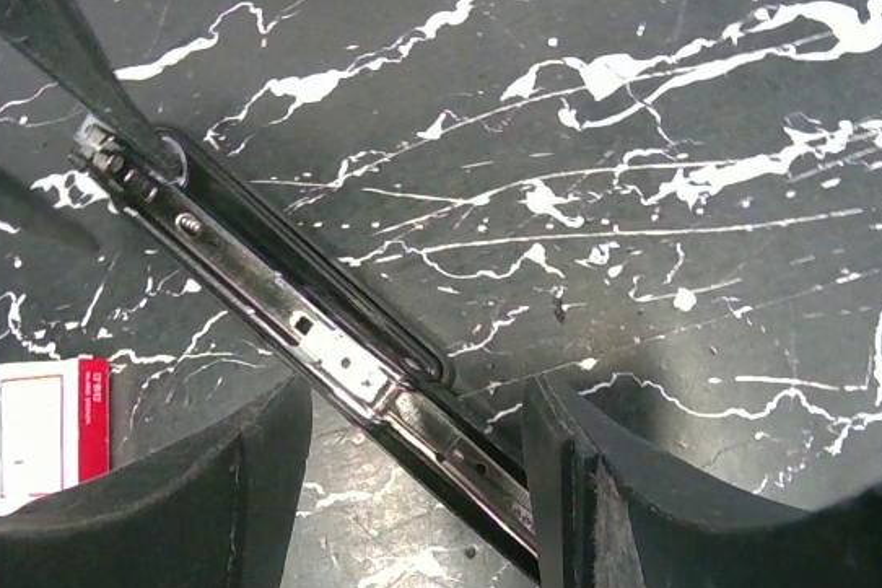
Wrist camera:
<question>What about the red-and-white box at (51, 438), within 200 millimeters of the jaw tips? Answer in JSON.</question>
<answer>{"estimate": true}</answer>
